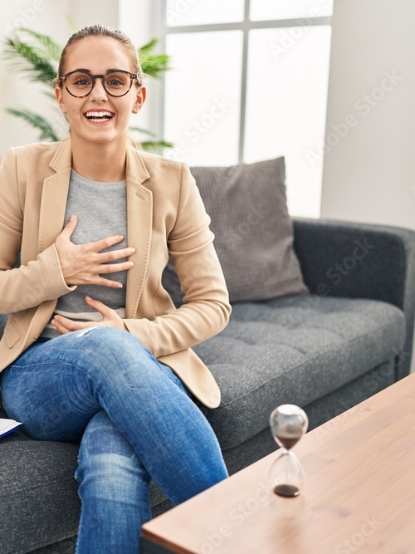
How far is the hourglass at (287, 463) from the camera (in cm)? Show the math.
Endpoints: (288, 404), (288, 497)
Real size ≈ 14.5 cm
Size in pixels = 497 - 404 = 93 px
Focal length ≈ 730 px
Distance = focal length * real size / size in pixels = 730 * 14.5 / 93 = 113.8 cm
